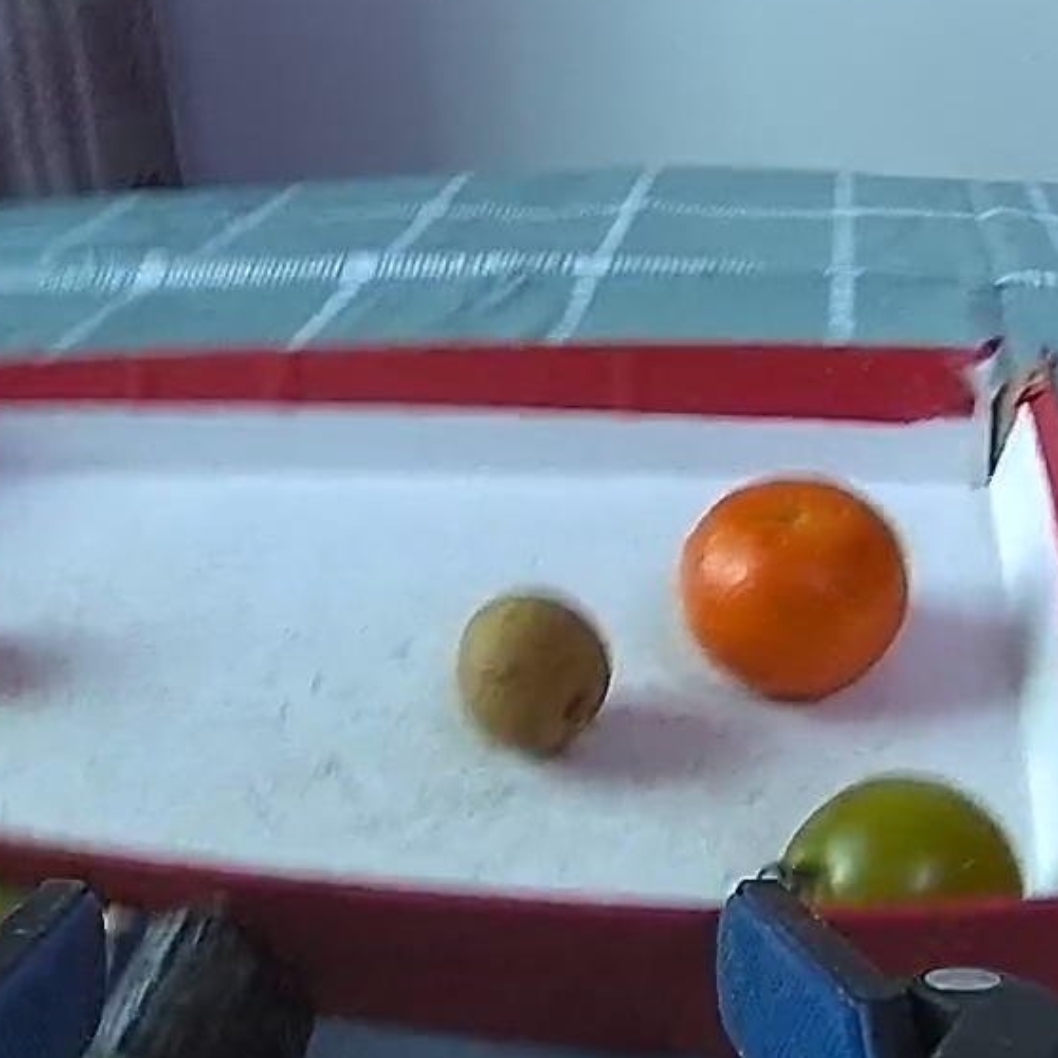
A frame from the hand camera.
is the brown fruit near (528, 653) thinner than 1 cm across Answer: no
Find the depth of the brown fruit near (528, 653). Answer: 25.0 cm
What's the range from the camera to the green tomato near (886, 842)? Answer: 18.2 cm
